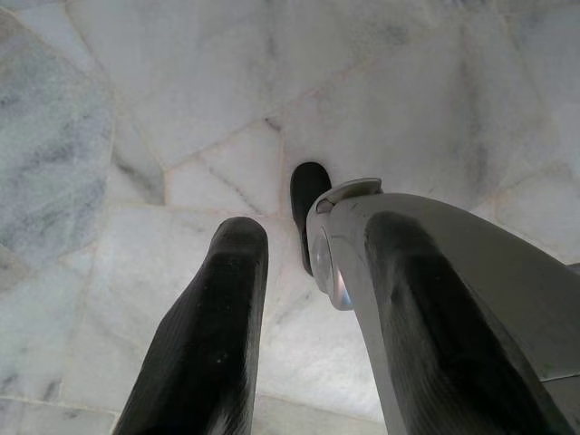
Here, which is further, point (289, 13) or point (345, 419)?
point (345, 419)

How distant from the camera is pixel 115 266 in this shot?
0.626 meters

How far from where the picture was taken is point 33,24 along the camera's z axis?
58.5 cm

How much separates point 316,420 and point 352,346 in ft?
0.477

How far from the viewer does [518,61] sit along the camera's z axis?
0.598m

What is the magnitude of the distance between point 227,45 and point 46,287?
19.91 inches

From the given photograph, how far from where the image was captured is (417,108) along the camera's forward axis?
611 mm

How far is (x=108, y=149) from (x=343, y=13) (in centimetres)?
44.3

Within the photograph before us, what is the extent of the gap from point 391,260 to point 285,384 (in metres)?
0.635

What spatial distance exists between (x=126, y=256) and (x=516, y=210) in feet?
2.202

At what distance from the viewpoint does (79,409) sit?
643 millimetres

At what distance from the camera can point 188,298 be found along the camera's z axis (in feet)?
0.209

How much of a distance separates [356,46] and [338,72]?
5.1 cm

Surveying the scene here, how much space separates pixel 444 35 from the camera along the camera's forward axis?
59.4 centimetres

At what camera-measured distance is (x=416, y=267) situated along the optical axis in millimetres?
72

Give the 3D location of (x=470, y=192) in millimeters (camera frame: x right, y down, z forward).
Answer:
(304, -41, 630)

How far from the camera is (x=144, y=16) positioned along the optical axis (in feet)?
1.927

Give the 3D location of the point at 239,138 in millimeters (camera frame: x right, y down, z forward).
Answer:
(-87, -129, 610)

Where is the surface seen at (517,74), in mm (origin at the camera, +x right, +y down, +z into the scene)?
(367, -233, 602)
